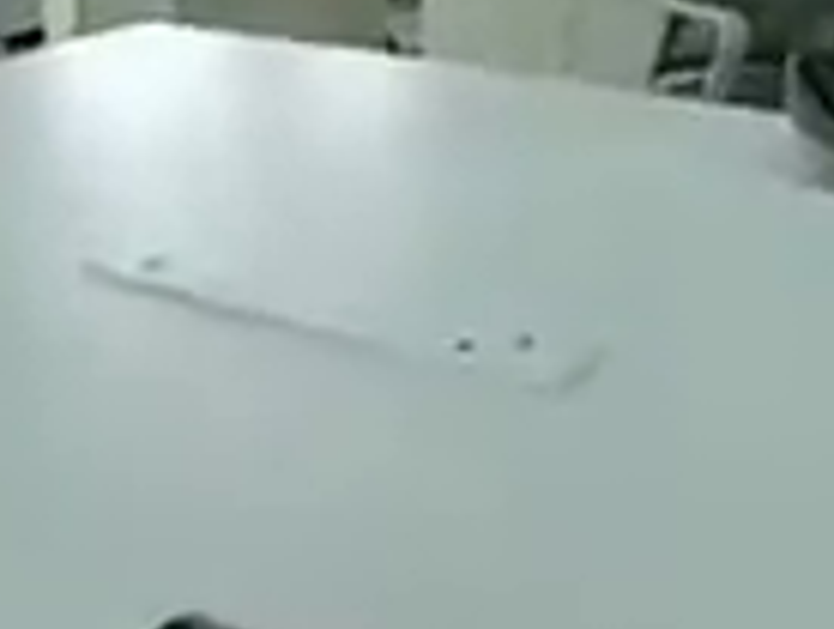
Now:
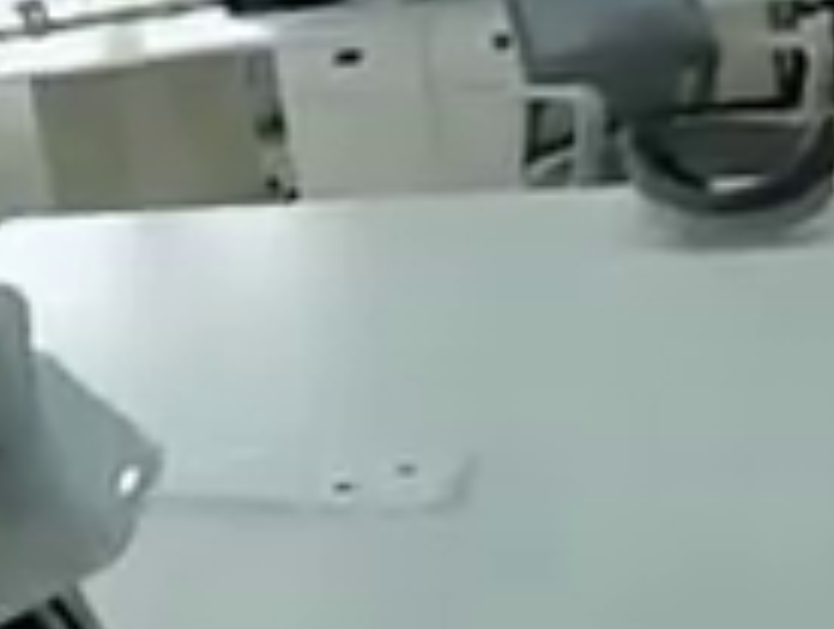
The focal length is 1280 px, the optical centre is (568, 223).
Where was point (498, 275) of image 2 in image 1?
[639, 174]
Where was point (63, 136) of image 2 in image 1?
out of view
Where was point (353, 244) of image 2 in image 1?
[494, 113]
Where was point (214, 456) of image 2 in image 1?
[331, 292]
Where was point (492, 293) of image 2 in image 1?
[631, 191]
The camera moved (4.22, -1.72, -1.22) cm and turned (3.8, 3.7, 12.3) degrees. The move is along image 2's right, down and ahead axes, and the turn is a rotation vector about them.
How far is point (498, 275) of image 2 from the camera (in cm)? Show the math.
Match in image 1: (639, 174)
Lens distortion: small
Without the rotation = (639, 174) rotated by (-3.8, -3.7, -12.3) degrees = (554, 253)
Disparity in x = 554 − 498 = 56 px
Pixels from centre = 554 − 568 = -14 px
Depth = (focal length × move right − pixels from centre × move ahead) / disparity = (1280 × 4.22 − (-14) × (-1.22)) / 56 = (5401.6 − 17.08) / 56 = 5384.52 / 56 = 96.2 cm
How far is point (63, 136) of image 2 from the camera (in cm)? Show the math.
Match in image 1: out of view, so can't triangulate
Depth ≈ 328.5 cm
